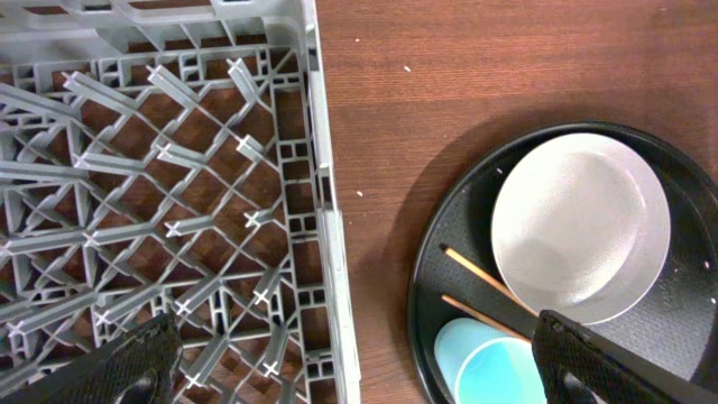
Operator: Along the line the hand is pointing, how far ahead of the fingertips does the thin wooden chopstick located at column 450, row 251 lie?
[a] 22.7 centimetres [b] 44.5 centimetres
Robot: a
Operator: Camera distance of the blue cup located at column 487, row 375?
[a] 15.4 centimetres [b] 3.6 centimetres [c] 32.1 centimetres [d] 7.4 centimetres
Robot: c
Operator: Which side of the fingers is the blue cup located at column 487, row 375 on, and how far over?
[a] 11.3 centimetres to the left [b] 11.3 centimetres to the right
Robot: b
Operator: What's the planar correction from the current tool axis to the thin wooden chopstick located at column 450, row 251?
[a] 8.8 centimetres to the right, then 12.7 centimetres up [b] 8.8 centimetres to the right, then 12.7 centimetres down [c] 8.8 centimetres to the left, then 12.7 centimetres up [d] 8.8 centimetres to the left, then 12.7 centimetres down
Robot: b
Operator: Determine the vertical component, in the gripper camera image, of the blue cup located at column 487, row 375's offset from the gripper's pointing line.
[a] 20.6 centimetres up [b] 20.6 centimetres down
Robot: b
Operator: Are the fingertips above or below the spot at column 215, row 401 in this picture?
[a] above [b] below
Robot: a
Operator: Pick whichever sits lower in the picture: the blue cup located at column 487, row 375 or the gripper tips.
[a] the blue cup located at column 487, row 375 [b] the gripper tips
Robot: a
